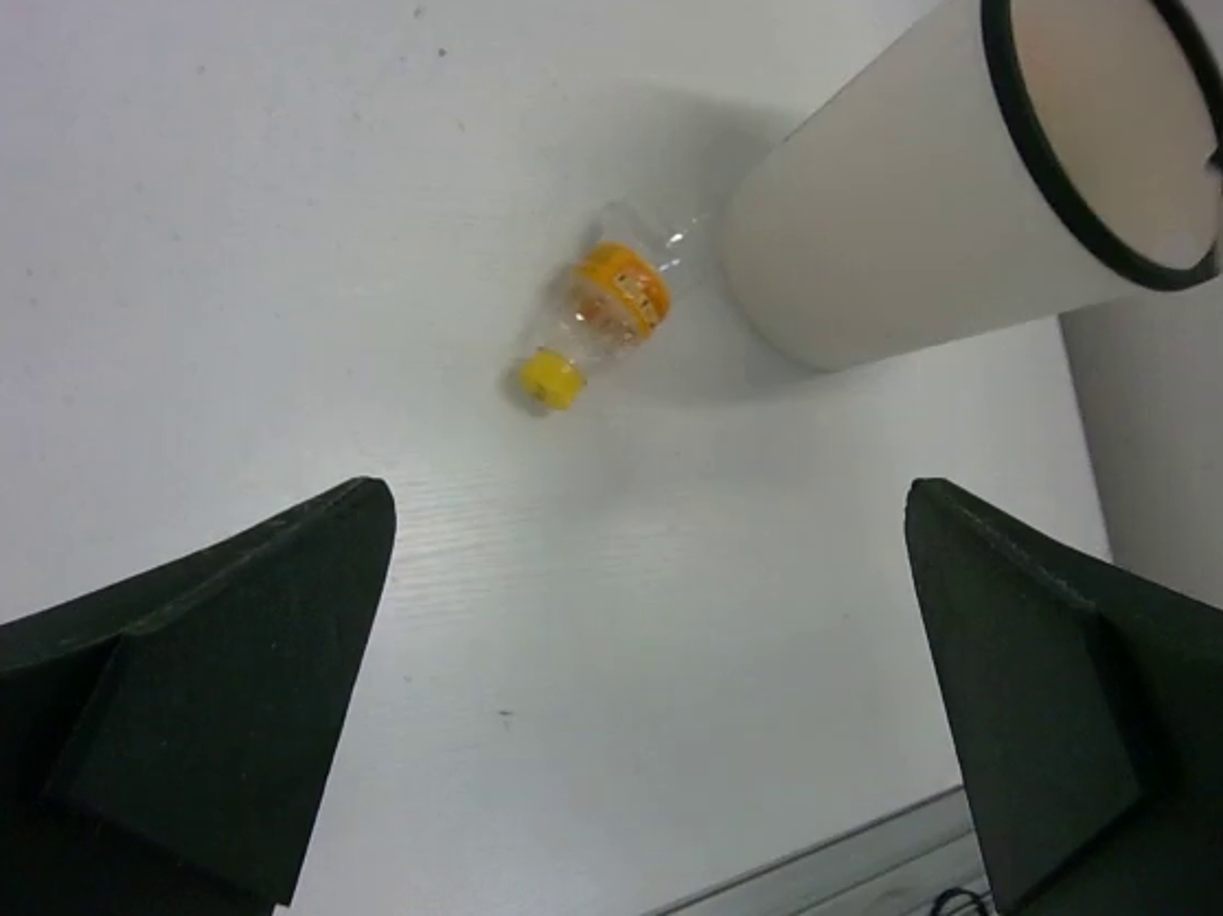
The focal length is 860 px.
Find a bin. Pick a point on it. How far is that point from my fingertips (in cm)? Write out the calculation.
Where the fingertips would meet: pixel (647, 496), depth ~ 14.9 cm
Bin: pixel (895, 237), depth ~ 43.9 cm
Forward = object depth - fingertip depth = 43.9 - 14.9 = 29.0 cm
Right of the fingertips ~ 11.6 cm
Down from the fingertips ~ -10.1 cm
Straight-line distance = sqrt(forward**2 + right**2 + down**2) = sqrt(29.0**2 + 11.6**2 + (-10.1)**2) = 32.8 cm
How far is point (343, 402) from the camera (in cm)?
42.6
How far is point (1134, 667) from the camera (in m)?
0.074
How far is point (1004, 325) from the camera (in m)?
0.465
